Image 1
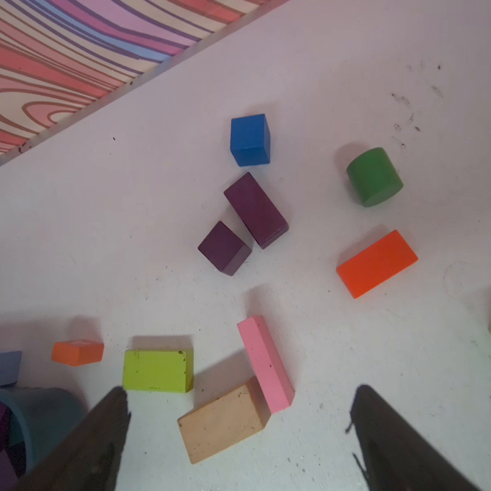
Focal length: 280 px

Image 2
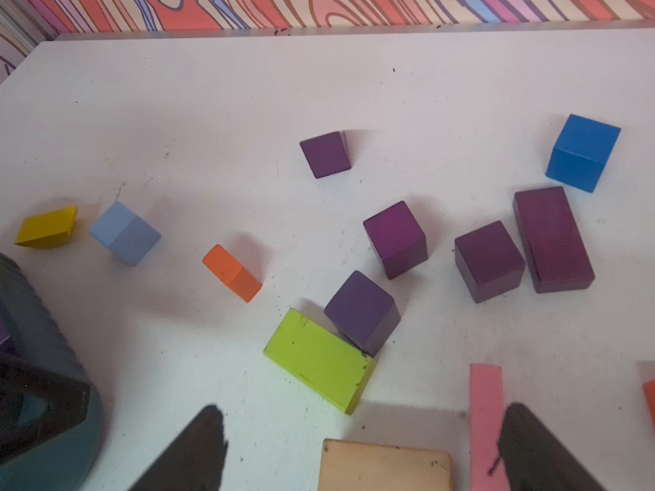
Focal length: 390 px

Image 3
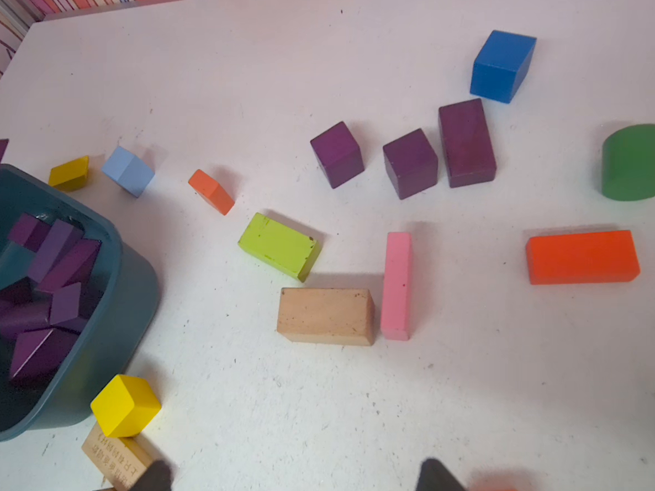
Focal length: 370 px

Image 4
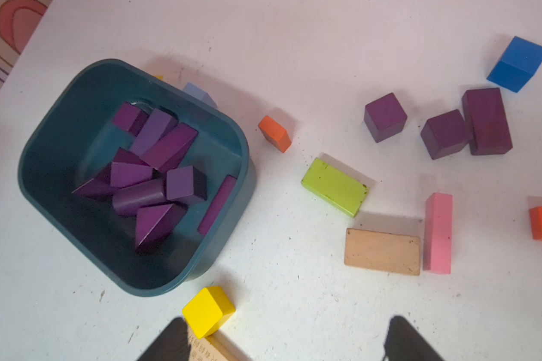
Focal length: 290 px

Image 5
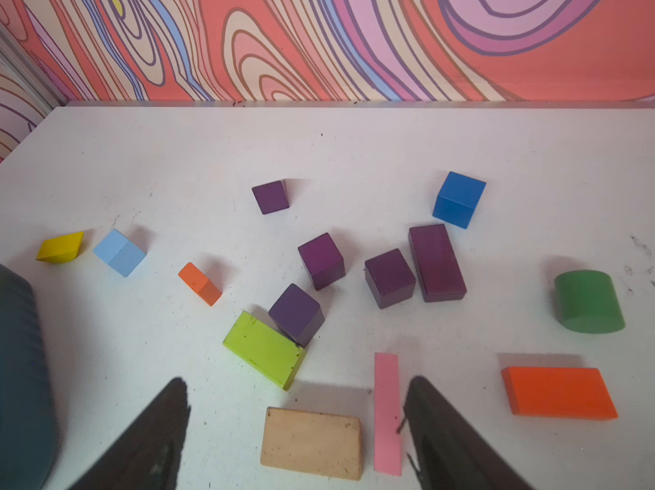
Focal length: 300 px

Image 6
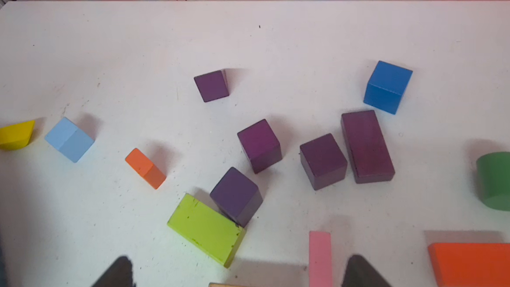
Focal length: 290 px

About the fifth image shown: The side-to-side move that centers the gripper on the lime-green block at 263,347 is 27 millimetres left.
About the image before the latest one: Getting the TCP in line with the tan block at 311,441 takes 9 millimetres right and 109 millimetres down.
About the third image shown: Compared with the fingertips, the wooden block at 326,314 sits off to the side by 20 millimetres right.
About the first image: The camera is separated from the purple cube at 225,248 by 224 millimetres.
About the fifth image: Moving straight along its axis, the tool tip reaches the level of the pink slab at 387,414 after 57 millimetres.
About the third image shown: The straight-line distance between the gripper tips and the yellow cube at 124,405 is 214 millimetres.
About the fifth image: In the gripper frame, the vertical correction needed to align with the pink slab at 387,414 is 96 millimetres down.
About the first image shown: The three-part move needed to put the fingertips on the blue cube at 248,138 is 6 millimetres right, 58 millimetres up and 189 millimetres forward.
